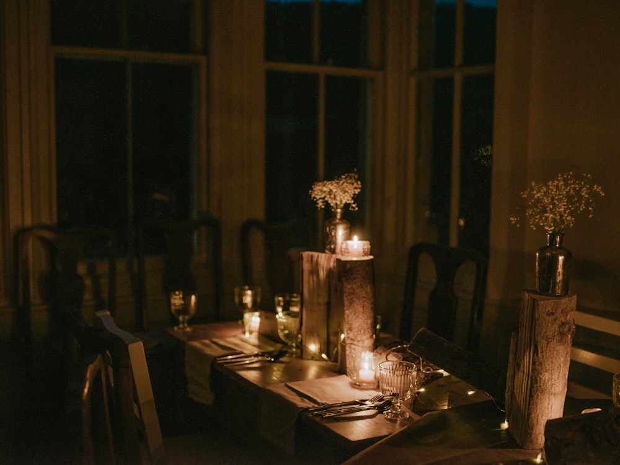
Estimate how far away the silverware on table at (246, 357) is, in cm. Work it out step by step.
Edges: (215, 360), (287, 354)
Physical span ≈ 25.2 cm
Apparent span = √((287 - 215)² + (360 - 354)²) = 72 px
Focal length ≈ 690 px
Depth = focal length × physical span / apparent span = 690 × 25.2 / 72 = 241.5 cm
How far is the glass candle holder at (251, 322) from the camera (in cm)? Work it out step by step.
Edges: (248, 311), (248, 337)
Physical span ≈ 10.3 cm
Apparent span = 337 - 311 = 26 px
Depth = focal length × physical span / apparent span = 690 × 10.3 / 26 = 273.3 cm
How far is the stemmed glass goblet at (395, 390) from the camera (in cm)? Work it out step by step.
Edges: (396, 360), (396, 420)
Physical span ≈ 15.9 cm
Apparent span = 420 - 360 = 60 px
Depth = focal length × physical span / apparent span = 690 × 15.9 / 60 = 182.8 cm
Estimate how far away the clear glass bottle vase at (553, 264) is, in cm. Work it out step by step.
Edges: (553, 231), (553, 296)
Physical span ≈ 16.0 cm
Apparent span = 296 - 231 = 65 px
Depth = focal length × physical span / apparent span = 690 × 16.0 / 65 = 169.8 cm
